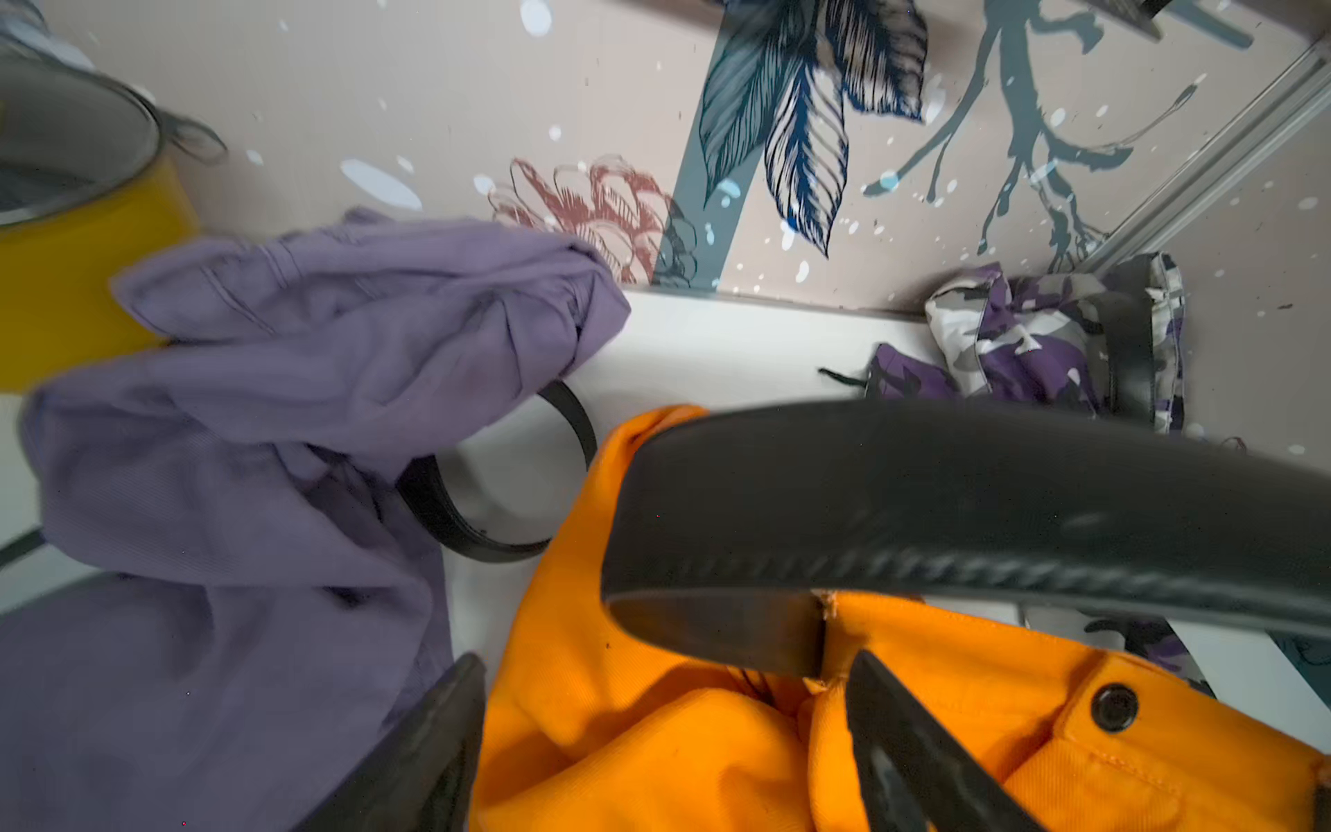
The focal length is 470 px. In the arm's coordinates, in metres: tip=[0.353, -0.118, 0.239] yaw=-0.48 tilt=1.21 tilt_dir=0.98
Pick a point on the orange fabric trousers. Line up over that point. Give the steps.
Orange fabric trousers: pixel (631, 735)
Going straight down, the gripper lands at: (562, 768)
Gap right in the image ≈ 0.025 m
Gap up in the image ≈ 0.010 m
Image right, in the arm's axes = (cos(yaw), sin(yaw)) = (cos(-0.48), sin(-0.48)) = (0.887, -0.462)
Image up, in the arm's axes = (-sin(yaw), cos(yaw)) = (0.462, 0.887)
Move = gap right * image right + gap up * image up = 0.025 * (0.887, -0.462) + 0.010 * (0.462, 0.887) = (0.027, -0.003) m
Goal = tip + move = (0.353, -0.118) + (0.027, -0.003) = (0.380, -0.121) m
Distance to move = sqrt(0.027^2 + (-0.003)^2) = 0.027 m
Already lined up (within 0.02 m)? 0.027 >= 0.02, so no
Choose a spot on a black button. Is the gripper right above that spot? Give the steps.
Black button: pixel (1116, 700)
Going straight down, the gripper lands at: (562, 768)
Gap right in the image ≈ 0.208 m
Gap up in the image ≈ 0.017 m
Image right, in the arm's axes = (cos(yaw), sin(yaw)) = (cos(-0.48), sin(-0.48)) = (0.887, -0.462)
Image up, in the arm's axes = (-sin(yaw), cos(yaw)) = (0.462, 0.887)
Move = gap right * image right + gap up * image up = 0.208 * (0.887, -0.462) + 0.017 * (0.462, 0.887) = (0.192, -0.081) m
Goal = tip + move = (0.353, -0.118) + (0.192, -0.081) = (0.545, -0.199) m
Distance to move = sqrt(0.192^2 + (-0.081)^2) = 0.208 m
Lined up (within 0.02 m)? 0.208 >= 0.02, so no
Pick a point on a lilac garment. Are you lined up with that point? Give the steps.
Lilac garment: pixel (210, 677)
Going straight down, the gripper lands at: (562, 768)
Gap right in the image ≈ -0.160 m
Gap up in the image ≈ 0.030 m
Image right, in the arm's axes = (cos(yaw), sin(yaw)) = (cos(-0.48), sin(-0.48)) = (0.887, -0.462)
Image up, in the arm's axes = (-sin(yaw), cos(yaw)) = (0.462, 0.887)
Move = gap right * image right + gap up * image up = -0.160 * (0.887, -0.462) + 0.030 * (0.462, 0.887) = (-0.128, 0.101) m
Goal = tip + move = (0.353, -0.118) + (-0.128, 0.101) = (0.225, -0.017) m
Distance to move = sqrt((-0.128)^2 + 0.101^2) = 0.163 m
Lined up (within 0.02 m)? 0.163 >= 0.02, so no
